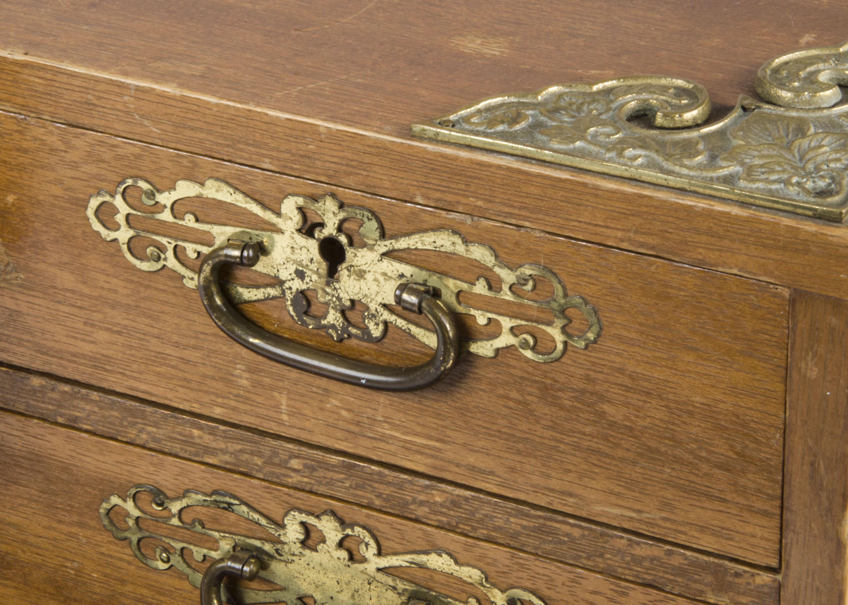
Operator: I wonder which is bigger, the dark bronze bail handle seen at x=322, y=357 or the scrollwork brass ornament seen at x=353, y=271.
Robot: scrollwork brass ornament
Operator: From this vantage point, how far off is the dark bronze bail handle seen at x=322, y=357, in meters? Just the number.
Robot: 0.276
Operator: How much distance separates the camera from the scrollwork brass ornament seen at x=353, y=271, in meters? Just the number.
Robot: 0.273
